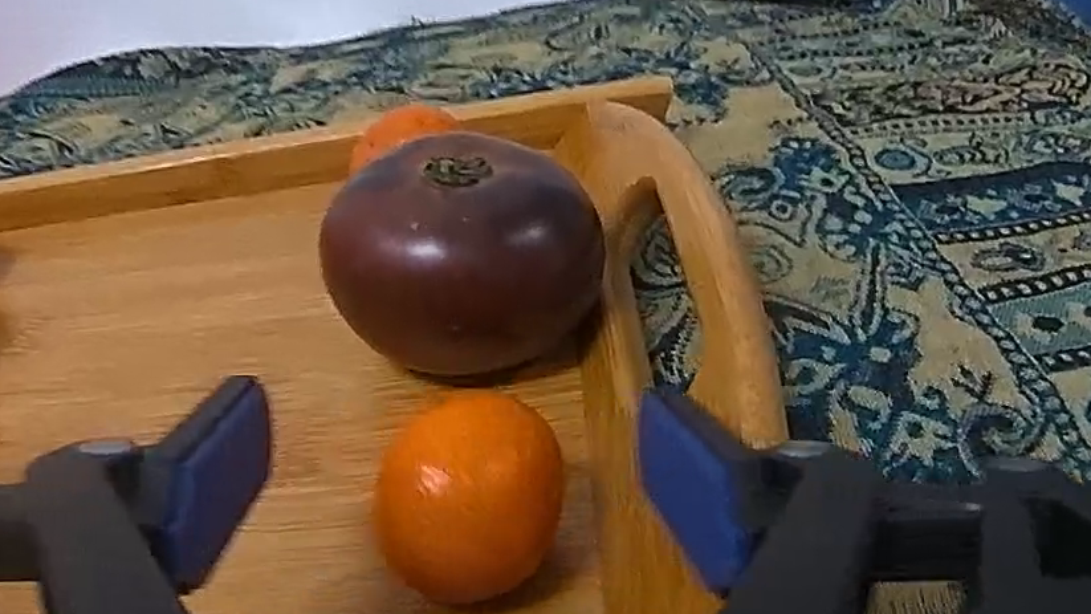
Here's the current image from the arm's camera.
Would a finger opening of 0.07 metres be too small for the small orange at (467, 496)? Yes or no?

no

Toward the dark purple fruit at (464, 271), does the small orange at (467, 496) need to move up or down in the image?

up

